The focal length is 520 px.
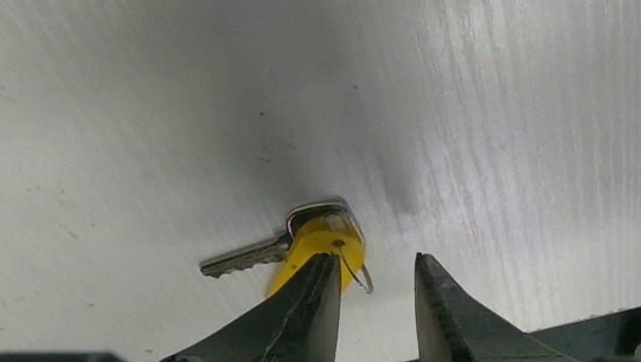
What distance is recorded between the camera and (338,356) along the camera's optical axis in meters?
0.193

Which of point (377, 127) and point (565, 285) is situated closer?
point (377, 127)

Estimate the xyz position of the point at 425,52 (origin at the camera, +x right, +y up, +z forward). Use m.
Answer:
(0.025, 0.030, 0.121)

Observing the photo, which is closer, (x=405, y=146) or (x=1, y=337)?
(x=405, y=146)

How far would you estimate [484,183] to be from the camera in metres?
0.144

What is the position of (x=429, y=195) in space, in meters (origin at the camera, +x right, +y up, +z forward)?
(0.032, -0.004, 0.147)

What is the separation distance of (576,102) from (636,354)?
12.2 centimetres

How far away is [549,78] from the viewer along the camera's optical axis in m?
0.124

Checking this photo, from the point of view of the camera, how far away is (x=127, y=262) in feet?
0.534

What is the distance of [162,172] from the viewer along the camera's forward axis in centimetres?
14.3

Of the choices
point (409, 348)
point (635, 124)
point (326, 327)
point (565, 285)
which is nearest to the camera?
point (326, 327)

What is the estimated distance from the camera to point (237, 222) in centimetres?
15.3

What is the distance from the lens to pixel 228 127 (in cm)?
13.4

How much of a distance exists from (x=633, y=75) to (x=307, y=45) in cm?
8.2

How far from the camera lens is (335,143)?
0.449ft

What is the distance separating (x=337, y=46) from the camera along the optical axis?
0.121 metres

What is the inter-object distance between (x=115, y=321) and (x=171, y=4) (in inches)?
4.40

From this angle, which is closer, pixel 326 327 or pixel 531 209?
pixel 326 327

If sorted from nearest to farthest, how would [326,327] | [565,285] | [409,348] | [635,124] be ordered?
[326,327] < [635,124] < [565,285] < [409,348]

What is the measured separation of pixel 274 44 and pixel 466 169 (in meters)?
0.062

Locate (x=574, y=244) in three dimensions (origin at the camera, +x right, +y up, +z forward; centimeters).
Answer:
(8.3, -2.1, 15.9)

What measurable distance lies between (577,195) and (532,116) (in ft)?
0.112
